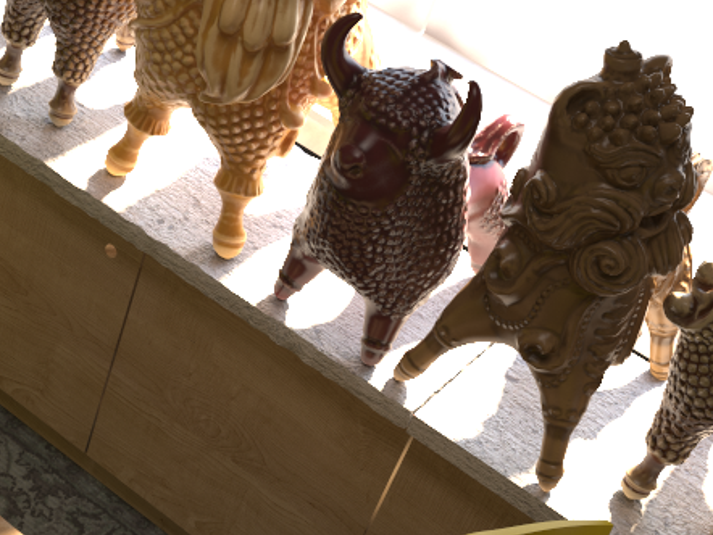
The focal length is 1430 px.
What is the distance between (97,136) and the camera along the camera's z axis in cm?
207

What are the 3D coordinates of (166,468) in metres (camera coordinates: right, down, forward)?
(-0.28, 0.30, 2.11)

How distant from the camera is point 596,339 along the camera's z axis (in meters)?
1.67

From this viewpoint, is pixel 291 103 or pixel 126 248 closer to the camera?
pixel 291 103

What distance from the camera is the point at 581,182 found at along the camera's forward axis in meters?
1.55

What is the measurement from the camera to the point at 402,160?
1634 mm

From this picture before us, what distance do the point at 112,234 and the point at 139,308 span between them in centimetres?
11

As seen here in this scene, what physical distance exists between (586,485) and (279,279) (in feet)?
1.52

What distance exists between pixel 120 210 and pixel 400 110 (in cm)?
50

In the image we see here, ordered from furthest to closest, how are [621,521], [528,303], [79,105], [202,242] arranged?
[79,105] → [202,242] → [621,521] → [528,303]

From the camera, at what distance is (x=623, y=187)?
5.04 feet

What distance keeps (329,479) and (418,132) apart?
56 cm

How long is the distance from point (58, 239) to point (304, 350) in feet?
1.48

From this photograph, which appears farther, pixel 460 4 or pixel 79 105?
pixel 460 4

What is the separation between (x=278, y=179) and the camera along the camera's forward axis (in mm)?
2138

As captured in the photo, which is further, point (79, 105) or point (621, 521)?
point (79, 105)

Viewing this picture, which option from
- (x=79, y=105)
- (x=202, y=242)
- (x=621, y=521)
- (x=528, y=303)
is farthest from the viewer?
(x=79, y=105)

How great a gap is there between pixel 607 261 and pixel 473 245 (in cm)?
49

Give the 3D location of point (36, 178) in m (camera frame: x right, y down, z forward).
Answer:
(-0.47, -0.13, 2.04)

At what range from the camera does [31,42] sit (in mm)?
2051

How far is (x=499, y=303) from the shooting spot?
168 centimetres

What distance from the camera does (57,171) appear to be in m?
1.96

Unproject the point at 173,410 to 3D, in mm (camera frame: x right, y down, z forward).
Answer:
(-266, 208, 2060)
